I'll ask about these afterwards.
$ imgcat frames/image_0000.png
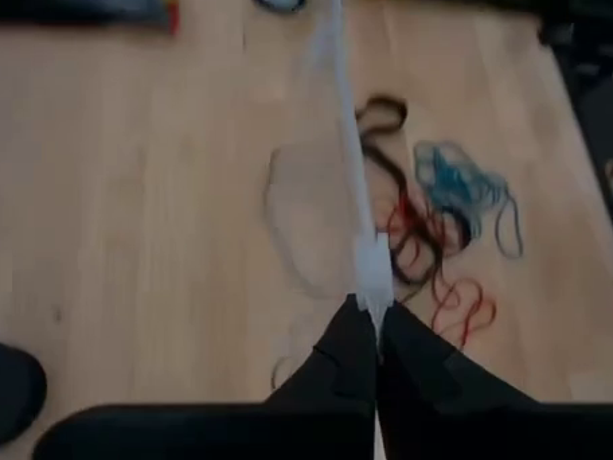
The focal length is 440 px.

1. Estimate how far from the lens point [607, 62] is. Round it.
That's 0.66 m.
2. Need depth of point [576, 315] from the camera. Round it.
Its depth is about 0.42 m.
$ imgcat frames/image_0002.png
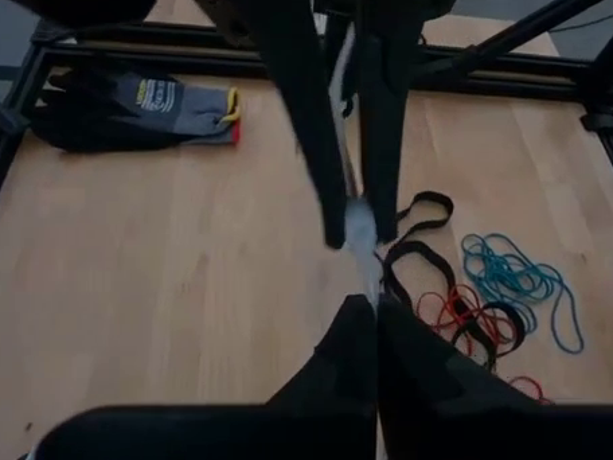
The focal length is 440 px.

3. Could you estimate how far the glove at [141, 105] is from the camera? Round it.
About 0.51 m from the camera.
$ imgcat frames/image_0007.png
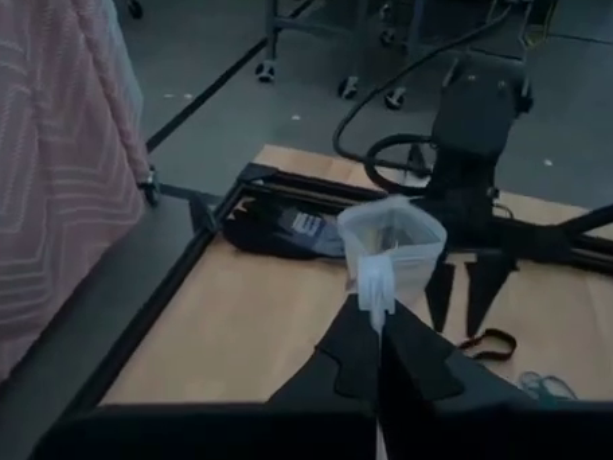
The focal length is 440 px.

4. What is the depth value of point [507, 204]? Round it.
It's 0.79 m away.
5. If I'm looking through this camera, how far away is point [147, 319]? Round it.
It's 0.58 m away.
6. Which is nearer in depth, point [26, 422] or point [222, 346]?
Point [222, 346] is closest.
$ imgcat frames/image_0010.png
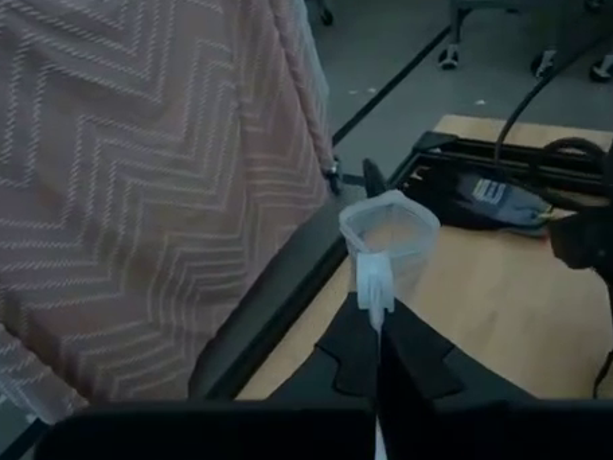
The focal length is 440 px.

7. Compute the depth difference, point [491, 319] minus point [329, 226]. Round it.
Looks like -1.31 m.
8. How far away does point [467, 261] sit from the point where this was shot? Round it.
The depth is 0.55 m.
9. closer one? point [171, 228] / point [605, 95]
Point [171, 228] is nearer.
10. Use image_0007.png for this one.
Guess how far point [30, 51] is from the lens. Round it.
Around 1.09 m.
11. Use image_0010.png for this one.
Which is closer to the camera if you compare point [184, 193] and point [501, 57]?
point [184, 193]
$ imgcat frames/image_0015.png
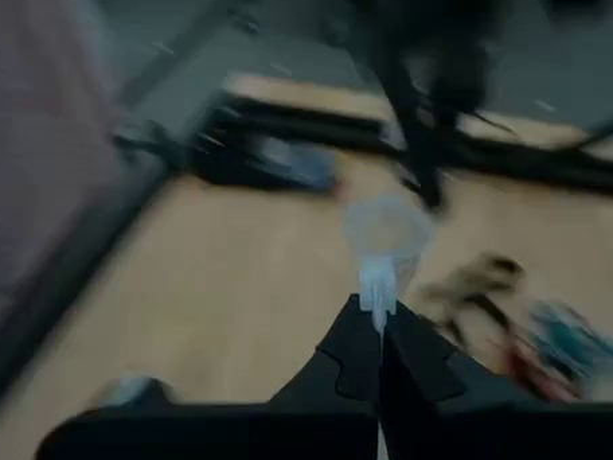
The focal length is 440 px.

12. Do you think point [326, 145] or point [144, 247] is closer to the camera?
Point [144, 247], by the look of it.
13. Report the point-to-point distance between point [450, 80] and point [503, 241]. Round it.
approx 0.22 m
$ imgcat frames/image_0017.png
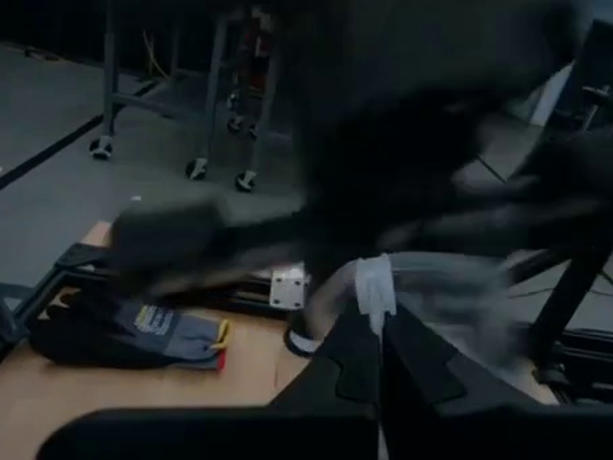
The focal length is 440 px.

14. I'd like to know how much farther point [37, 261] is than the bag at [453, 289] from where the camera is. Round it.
Point [37, 261] sits 1.69 m further back.
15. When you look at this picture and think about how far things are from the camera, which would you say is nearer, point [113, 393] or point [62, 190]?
Should be point [113, 393].
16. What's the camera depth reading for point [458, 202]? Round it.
Close to 0.14 m.
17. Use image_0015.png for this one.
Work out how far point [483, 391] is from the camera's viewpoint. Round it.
It's 0.06 m away.
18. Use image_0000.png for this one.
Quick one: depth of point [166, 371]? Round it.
Close to 0.33 m.
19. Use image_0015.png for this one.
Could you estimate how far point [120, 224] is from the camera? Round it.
Close to 0.54 m.
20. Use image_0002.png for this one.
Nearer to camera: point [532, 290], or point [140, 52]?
It looks like point [532, 290] is nearer.
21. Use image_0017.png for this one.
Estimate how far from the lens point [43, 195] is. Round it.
Somewhere near 2.29 m.
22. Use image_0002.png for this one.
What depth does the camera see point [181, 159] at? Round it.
0.50 m or so.
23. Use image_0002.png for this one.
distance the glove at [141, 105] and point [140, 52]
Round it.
The distance is about 0.10 m.
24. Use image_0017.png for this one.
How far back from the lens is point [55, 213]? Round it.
About 2.17 m.
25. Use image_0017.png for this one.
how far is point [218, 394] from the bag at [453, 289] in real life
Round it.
Close to 0.44 m.
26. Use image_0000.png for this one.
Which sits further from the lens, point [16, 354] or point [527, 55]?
Point [527, 55] is further away.
